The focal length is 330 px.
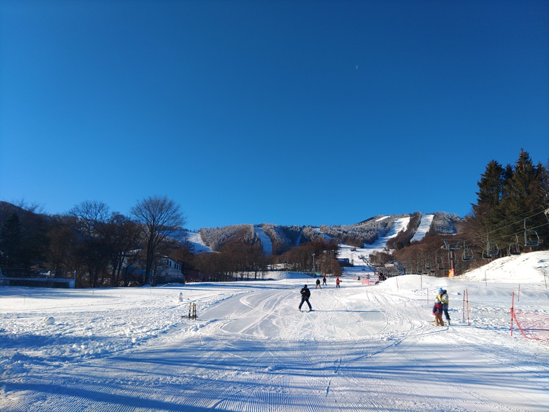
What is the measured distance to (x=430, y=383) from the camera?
22.5 feet

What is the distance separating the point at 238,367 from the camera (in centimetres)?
780

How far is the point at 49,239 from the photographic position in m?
51.5

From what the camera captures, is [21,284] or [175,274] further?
[175,274]

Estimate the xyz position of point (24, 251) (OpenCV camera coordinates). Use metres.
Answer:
(-37.44, 6.87, 48.88)

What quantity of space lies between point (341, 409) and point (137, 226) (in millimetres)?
56661

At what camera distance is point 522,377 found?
7.39m

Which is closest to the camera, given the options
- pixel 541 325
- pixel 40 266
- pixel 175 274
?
pixel 541 325

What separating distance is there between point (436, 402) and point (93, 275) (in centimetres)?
6313

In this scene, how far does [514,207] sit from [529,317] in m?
35.6

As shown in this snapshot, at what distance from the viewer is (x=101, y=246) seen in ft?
171

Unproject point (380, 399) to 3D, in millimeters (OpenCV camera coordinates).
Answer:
(1916, 3493, 5902)

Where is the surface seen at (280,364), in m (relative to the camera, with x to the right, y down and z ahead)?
(0.16, 3.96, 8.16)

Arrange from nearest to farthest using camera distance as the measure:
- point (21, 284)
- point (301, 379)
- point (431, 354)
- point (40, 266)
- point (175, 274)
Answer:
point (301, 379) < point (431, 354) < point (21, 284) < point (40, 266) < point (175, 274)

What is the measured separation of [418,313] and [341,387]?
13889mm

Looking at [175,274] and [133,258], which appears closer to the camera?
[133,258]

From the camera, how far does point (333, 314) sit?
18.1 metres

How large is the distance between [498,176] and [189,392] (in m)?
66.7

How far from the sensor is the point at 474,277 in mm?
45781

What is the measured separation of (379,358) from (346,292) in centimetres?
2658

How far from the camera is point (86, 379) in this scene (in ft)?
21.9

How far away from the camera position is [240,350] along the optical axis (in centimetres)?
964

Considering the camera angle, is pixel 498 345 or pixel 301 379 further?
pixel 498 345
